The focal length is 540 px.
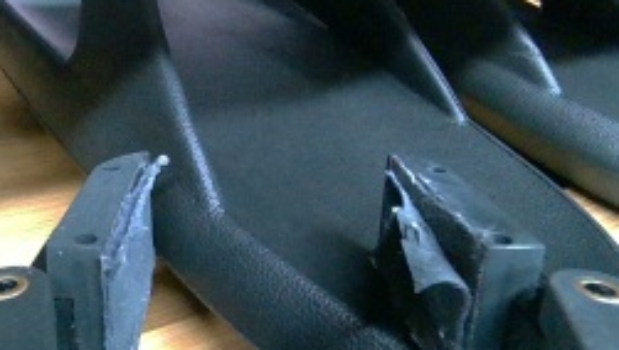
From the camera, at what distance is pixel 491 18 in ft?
0.695

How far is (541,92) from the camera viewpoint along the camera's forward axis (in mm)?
200

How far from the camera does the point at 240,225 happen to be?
0.321ft

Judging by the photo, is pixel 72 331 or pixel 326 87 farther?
pixel 326 87

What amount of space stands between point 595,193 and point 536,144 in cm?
2.4

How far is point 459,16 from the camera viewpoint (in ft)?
0.709

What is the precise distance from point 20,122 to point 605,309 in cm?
15.9

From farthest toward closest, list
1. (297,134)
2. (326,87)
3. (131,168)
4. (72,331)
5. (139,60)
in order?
1. (326,87)
2. (297,134)
3. (139,60)
4. (131,168)
5. (72,331)

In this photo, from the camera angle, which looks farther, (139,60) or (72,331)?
(139,60)

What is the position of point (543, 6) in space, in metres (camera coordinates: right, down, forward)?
(0.104, -0.076, 0.259)

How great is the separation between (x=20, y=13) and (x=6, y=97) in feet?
0.094

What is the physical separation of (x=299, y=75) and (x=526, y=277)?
129 millimetres

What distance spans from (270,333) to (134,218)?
30 mm

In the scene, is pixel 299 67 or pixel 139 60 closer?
pixel 139 60

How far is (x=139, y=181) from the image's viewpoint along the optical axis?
9.0 centimetres

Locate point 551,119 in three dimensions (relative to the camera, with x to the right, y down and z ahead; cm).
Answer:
(8.0, -1.9, 19.5)

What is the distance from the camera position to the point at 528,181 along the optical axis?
0.551ft

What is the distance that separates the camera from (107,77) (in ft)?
0.421

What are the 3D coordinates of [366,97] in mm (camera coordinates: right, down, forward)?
(19, -27, 189)

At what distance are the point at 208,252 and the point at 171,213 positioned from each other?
0.035 ft

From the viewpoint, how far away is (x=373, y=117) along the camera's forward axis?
17.9cm

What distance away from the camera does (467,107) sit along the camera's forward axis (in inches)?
8.27

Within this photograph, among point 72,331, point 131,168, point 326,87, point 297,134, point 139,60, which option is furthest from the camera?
point 326,87
